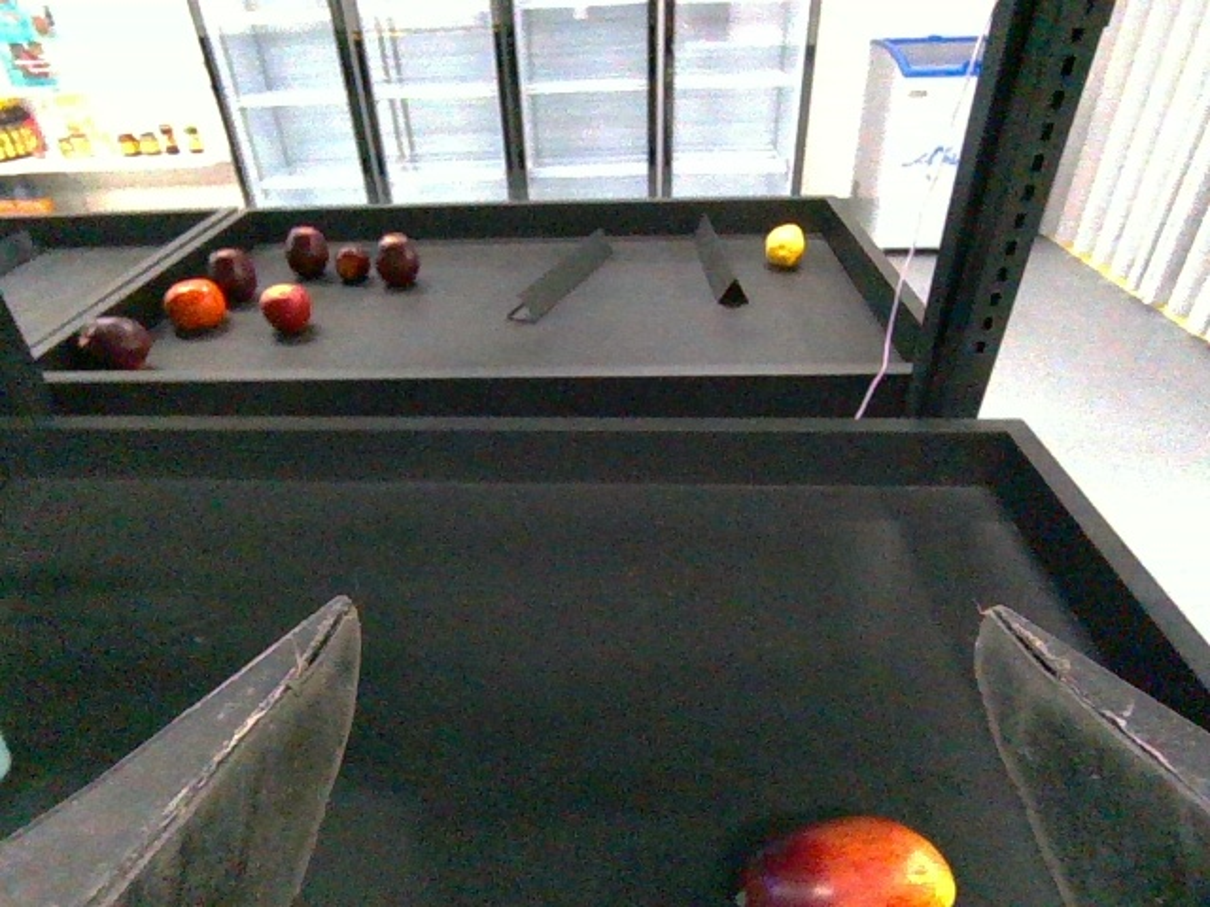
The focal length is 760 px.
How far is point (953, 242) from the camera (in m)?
0.725
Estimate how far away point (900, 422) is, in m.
0.791
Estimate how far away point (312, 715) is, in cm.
8.4
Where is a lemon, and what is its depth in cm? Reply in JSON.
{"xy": [785, 244], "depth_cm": 133.5}
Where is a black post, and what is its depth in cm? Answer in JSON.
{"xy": [993, 210], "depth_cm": 68.0}
